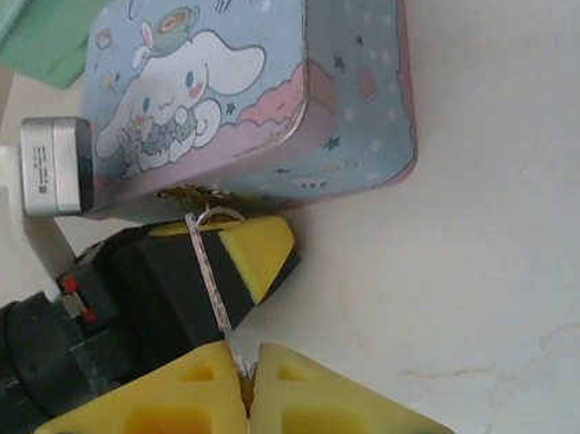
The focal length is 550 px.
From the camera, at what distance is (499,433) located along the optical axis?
7.66 inches

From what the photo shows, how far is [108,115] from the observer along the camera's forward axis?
0.279m

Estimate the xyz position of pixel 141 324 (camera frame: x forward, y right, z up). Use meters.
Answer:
(0.222, -0.061, -0.044)

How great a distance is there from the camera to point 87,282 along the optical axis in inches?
8.00

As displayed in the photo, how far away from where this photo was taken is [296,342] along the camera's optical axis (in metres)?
0.263

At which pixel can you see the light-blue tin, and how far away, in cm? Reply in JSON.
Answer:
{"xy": [256, 57], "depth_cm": 20.2}

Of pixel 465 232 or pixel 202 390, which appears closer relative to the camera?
pixel 202 390

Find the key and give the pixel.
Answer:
[205, 266]

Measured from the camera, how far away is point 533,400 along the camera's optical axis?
0.189 m

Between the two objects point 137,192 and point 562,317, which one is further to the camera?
point 137,192

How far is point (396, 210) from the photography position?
0.777 feet

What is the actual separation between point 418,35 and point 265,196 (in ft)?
0.329

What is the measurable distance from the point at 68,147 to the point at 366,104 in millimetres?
119

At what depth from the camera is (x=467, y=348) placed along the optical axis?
8.14 inches

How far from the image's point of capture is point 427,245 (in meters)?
0.225

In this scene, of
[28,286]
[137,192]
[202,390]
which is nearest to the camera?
[202,390]

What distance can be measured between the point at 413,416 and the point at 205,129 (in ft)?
0.539

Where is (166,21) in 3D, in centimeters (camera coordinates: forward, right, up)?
(25.3, -5.9, 9.5)

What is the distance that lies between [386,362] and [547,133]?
0.107 meters
